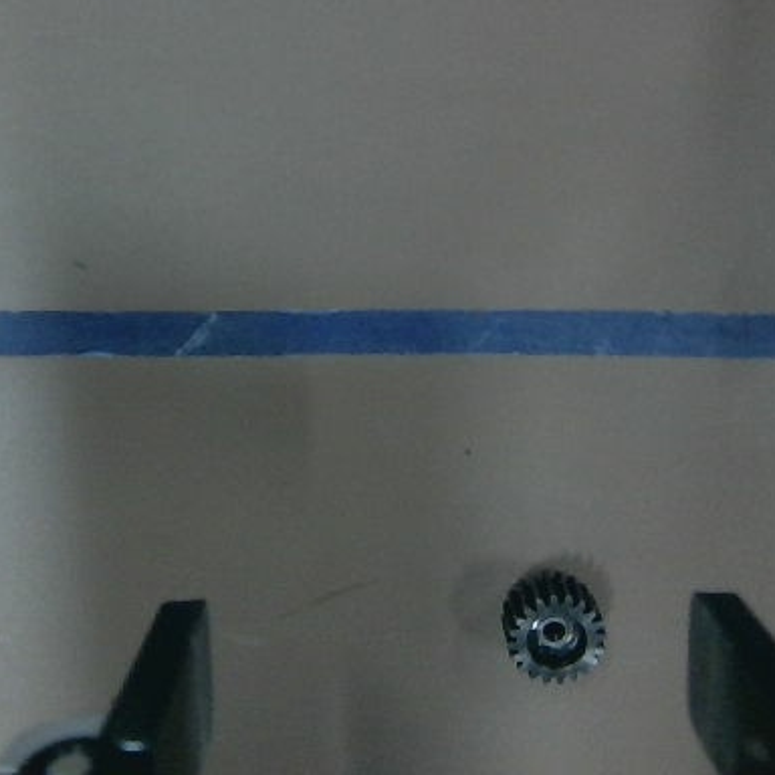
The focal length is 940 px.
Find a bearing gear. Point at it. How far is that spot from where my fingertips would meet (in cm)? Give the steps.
Where the fingertips would meet: at (445, 630), depth ≈ 16.0 cm
Bearing gear: at (554, 624), depth ≈ 19.2 cm
Ahead = object depth − fingertip depth = 19.2 − 16.0 = 3.2 cm
Right of the fingertips ≈ 2.5 cm
Down from the fingertips ≈ 1.0 cm
Straight-line distance = √(ahead² + right² + down²) = √(3.2² + 2.5² + 1.0²) = 4.2 cm
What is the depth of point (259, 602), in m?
0.191
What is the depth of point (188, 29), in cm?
16.5
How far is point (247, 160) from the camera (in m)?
0.170
